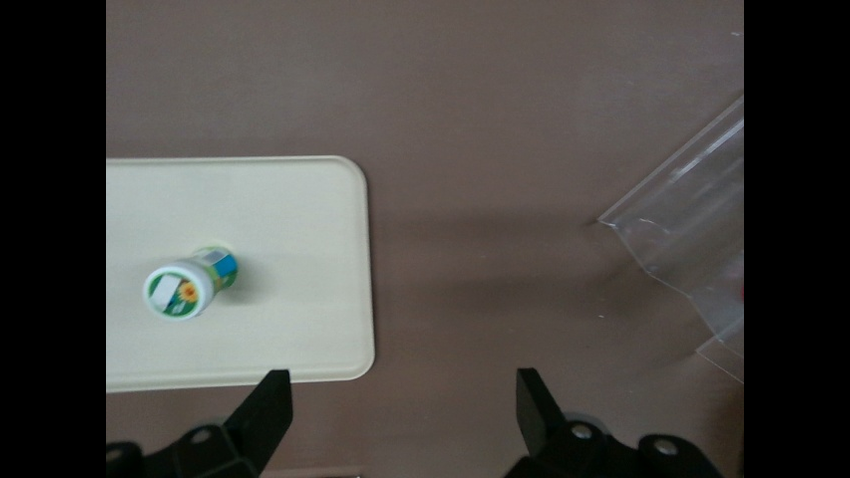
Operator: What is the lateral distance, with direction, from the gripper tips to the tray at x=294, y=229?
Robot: That's 14.3 cm left.
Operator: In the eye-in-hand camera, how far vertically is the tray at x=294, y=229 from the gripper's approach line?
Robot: 2.9 cm up.
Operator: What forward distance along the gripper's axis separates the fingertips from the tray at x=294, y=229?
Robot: That'd be 28.1 cm.
